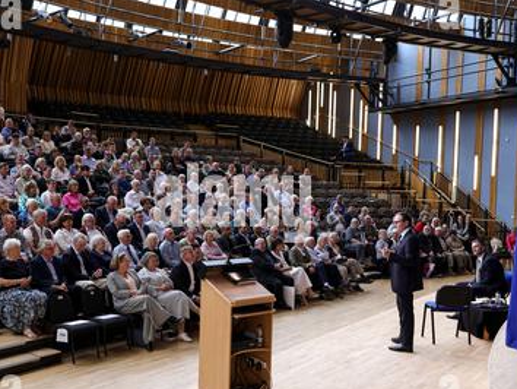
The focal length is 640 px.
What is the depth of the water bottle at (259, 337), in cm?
413.3
